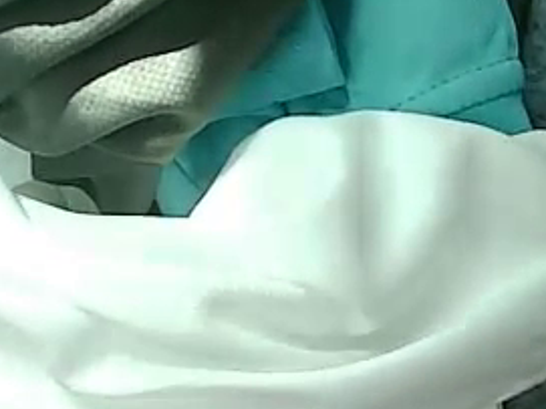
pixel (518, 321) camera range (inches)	7.9
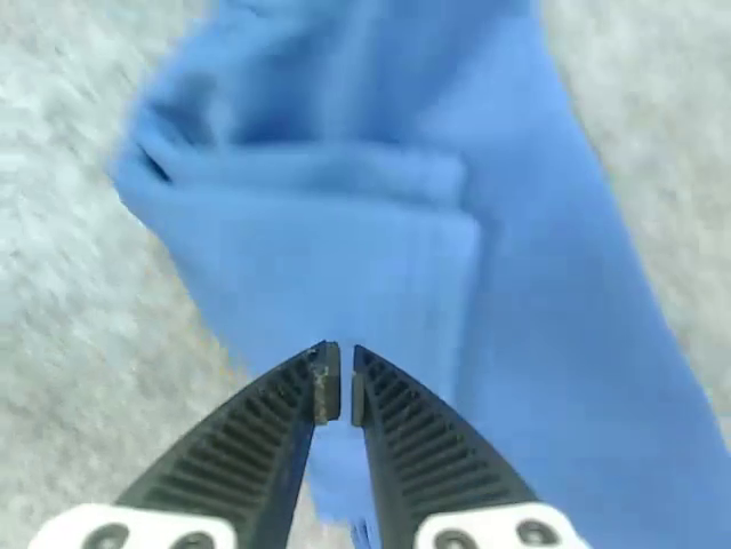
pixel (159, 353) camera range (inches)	7.0
